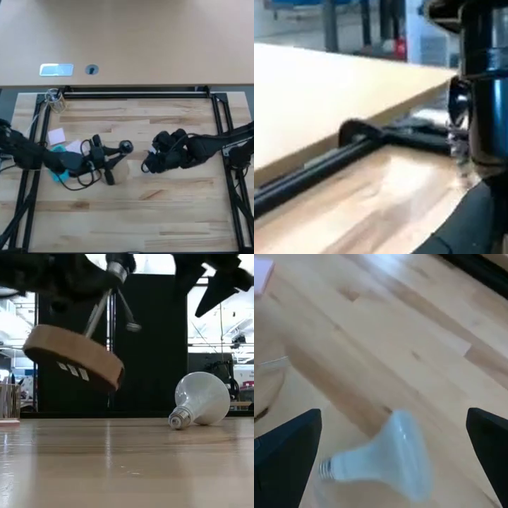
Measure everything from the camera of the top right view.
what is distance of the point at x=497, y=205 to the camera around 3.4in
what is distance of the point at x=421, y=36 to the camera around 68.7in
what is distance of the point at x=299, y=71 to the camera around 46.0in
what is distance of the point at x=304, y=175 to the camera around 23.9in
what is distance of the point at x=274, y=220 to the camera around 21.2in
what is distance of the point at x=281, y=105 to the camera around 36.3in
